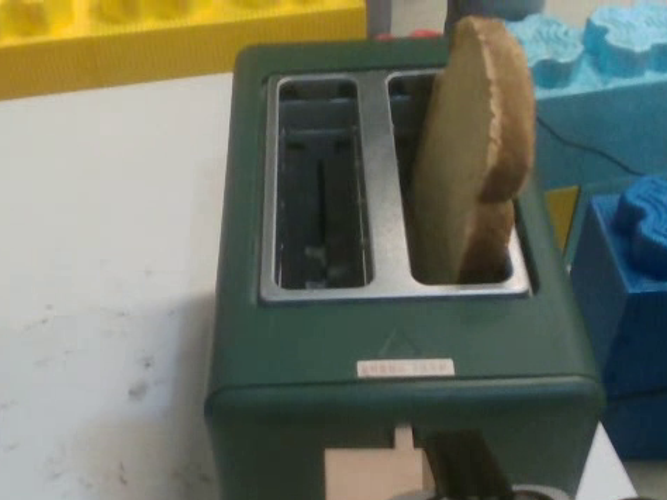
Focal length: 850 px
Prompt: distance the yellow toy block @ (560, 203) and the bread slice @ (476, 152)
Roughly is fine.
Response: 94 cm

